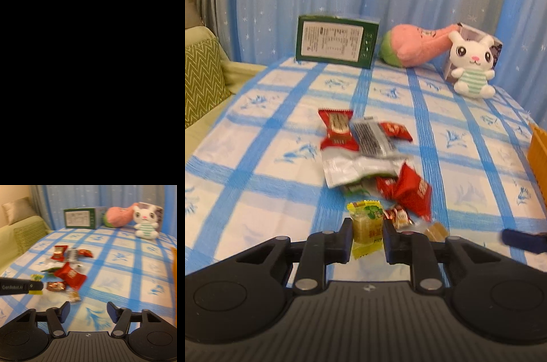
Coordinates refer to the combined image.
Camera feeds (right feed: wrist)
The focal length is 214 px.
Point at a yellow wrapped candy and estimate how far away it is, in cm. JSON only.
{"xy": [367, 226], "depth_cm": 14.7}
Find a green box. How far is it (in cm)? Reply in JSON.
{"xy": [336, 42], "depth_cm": 45.6}
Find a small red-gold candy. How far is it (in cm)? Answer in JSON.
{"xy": [399, 216], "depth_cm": 21.3}
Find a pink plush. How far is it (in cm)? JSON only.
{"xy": [414, 44], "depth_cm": 49.1}
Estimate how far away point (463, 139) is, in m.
0.36
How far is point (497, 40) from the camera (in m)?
0.45
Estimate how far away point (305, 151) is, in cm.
27.2
